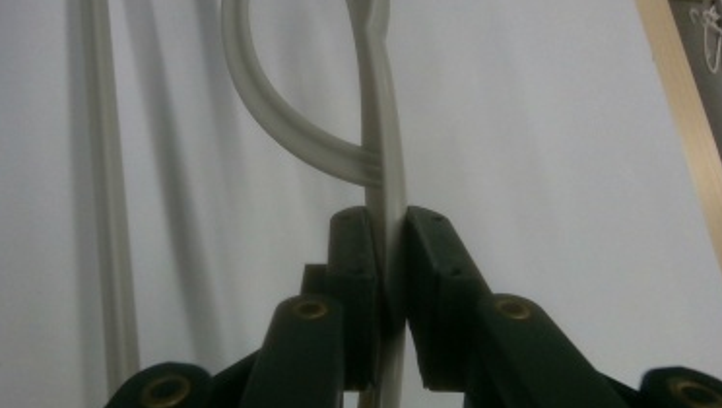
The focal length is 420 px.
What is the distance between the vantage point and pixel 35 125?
0.165 meters

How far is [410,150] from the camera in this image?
23.6cm

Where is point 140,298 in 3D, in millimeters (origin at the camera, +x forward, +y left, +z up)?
(166, 89, -38)

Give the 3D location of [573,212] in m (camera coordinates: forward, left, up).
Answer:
(0.278, -0.138, -0.006)

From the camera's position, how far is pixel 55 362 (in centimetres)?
15.0

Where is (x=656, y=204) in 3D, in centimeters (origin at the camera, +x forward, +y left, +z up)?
(31.5, -21.7, -0.1)

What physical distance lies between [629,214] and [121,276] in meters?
0.316

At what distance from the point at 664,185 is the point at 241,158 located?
0.313 metres

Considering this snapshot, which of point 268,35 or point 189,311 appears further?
point 268,35

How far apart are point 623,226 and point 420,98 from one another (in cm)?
17.3

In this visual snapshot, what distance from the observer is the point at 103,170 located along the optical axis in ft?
0.559

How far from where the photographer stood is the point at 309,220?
0.203m

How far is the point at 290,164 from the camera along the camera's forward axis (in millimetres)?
205

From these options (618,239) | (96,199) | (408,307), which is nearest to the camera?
(408,307)

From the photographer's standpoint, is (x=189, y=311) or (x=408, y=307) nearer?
(x=408, y=307)

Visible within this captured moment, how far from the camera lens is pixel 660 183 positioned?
1.061 ft

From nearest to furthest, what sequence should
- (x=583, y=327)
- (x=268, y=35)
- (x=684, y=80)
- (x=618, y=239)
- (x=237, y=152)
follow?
(x=237, y=152) → (x=268, y=35) → (x=583, y=327) → (x=618, y=239) → (x=684, y=80)

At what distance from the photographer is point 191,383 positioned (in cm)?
5.4

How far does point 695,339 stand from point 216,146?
13.42 inches

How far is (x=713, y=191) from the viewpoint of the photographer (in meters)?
0.379

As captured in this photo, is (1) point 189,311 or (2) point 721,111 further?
(2) point 721,111

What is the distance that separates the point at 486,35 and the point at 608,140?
0.390 feet

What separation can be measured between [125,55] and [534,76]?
248 mm
